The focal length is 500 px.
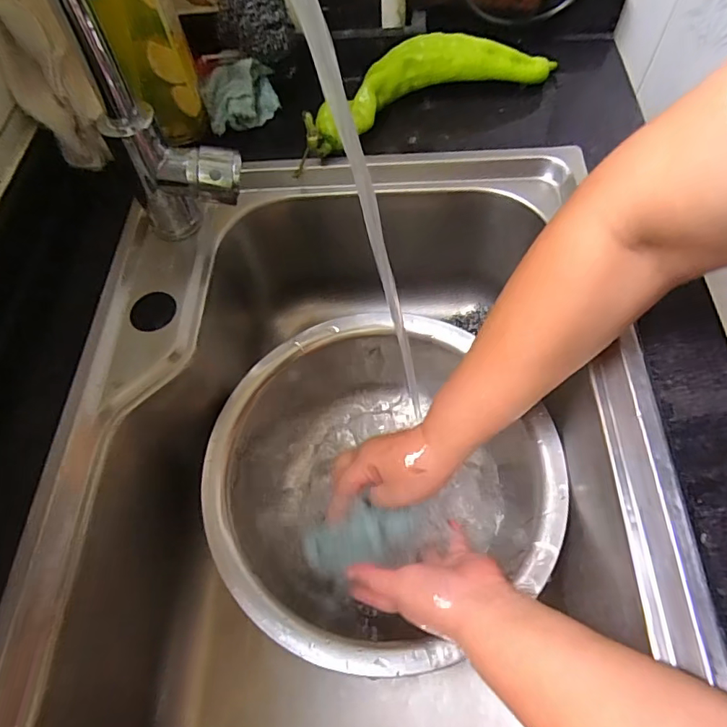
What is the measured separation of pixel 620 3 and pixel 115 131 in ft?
1.767

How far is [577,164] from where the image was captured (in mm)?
481

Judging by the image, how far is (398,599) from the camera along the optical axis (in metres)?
0.366

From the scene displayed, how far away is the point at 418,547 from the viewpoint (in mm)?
433

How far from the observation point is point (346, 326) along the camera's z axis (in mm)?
499

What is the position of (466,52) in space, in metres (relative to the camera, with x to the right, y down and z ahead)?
(0.100, -0.304, 0.489)

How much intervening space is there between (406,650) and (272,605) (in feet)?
0.354

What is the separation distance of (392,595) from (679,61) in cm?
67.9

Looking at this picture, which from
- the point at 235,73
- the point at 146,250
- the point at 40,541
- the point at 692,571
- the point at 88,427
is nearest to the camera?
the point at 692,571

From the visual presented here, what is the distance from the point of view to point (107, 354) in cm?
41.1

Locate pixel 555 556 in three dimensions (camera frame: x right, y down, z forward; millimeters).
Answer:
(146, 147, 383)

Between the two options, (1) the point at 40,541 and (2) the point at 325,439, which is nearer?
(1) the point at 40,541

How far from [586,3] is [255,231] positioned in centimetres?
43.2

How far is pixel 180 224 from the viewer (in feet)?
1.491

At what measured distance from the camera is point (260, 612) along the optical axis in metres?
0.383

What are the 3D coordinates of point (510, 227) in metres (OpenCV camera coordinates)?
(0.145, -0.135, 0.497)

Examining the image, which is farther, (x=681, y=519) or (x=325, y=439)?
(x=325, y=439)

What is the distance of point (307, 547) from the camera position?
17.38 inches

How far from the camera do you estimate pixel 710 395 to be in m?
0.352

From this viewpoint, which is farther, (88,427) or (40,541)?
(88,427)

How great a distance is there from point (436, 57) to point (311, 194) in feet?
0.589

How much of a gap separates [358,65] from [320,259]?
21.2 centimetres

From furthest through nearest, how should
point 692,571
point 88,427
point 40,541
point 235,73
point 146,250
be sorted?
point 235,73 → point 146,250 → point 88,427 → point 40,541 → point 692,571
